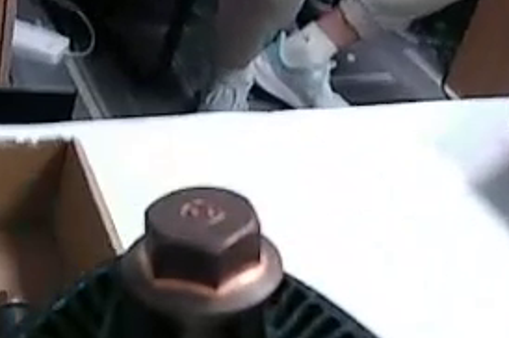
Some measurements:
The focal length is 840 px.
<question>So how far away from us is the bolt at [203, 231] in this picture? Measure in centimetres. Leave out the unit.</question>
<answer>12</answer>
